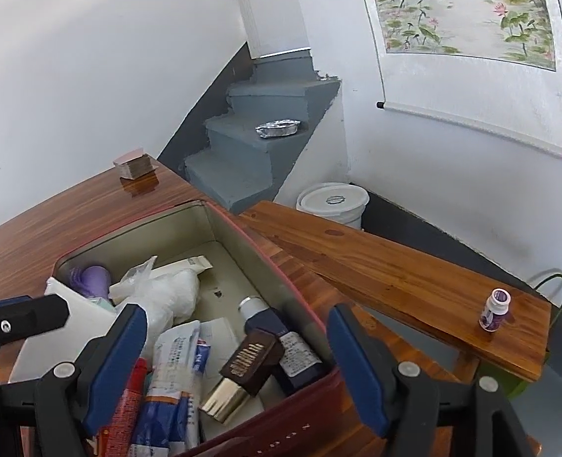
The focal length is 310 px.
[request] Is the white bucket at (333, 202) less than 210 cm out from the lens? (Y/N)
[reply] Y.
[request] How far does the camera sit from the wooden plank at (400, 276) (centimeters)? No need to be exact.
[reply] Roughly 68 cm.
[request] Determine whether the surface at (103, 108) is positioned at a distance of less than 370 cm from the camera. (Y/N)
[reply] Y.
